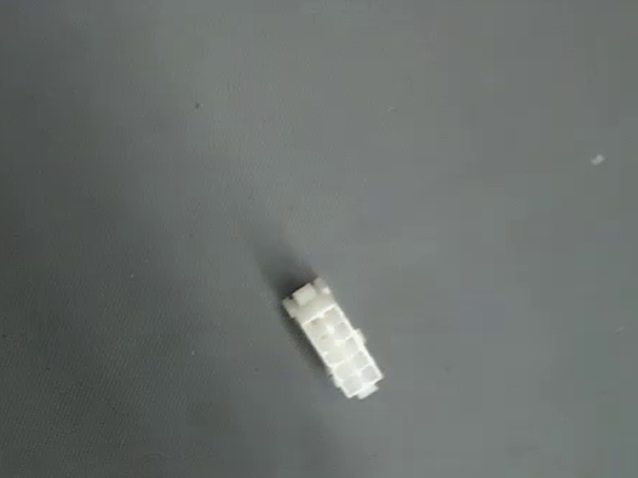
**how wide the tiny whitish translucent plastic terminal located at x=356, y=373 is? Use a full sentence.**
The real-world width of the tiny whitish translucent plastic terminal located at x=356, y=373 is close to 0.010 metres.

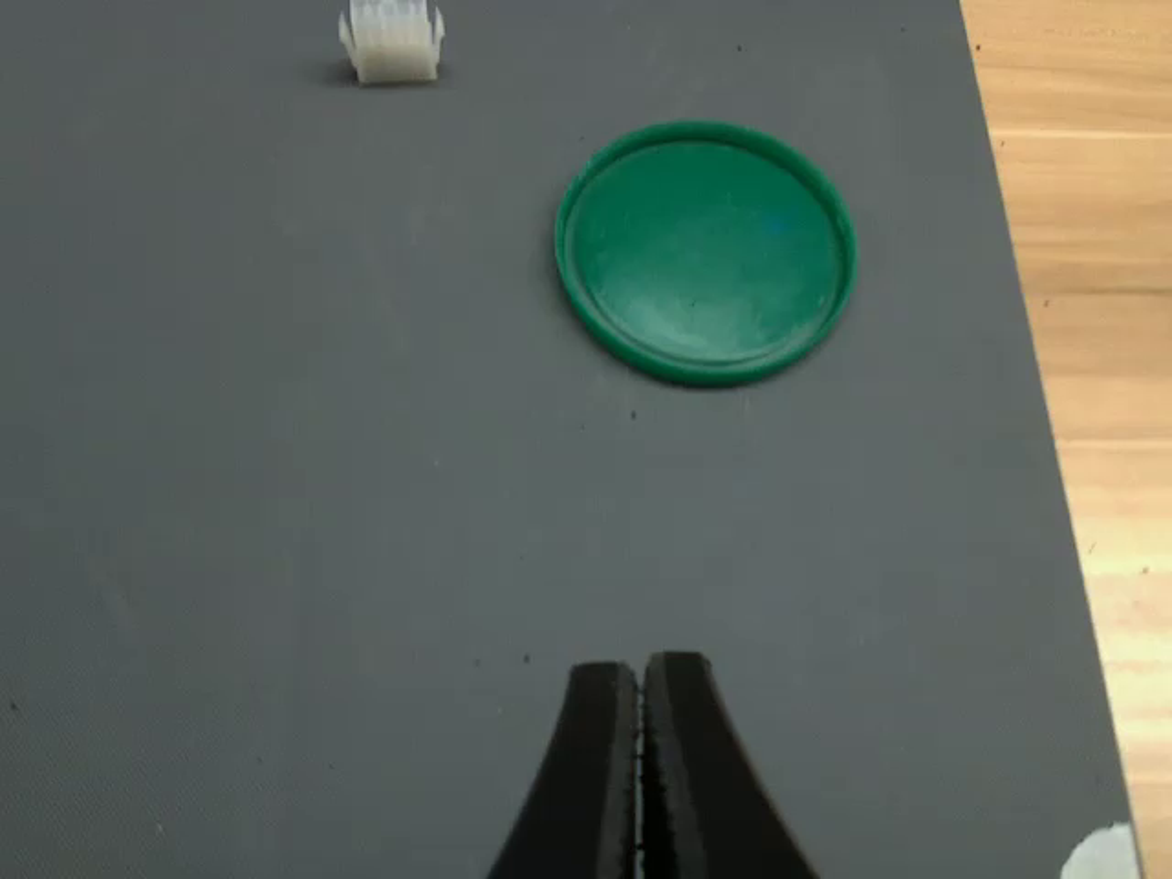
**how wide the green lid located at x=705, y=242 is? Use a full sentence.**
The real-world width of the green lid located at x=705, y=242 is close to 0.084 metres.

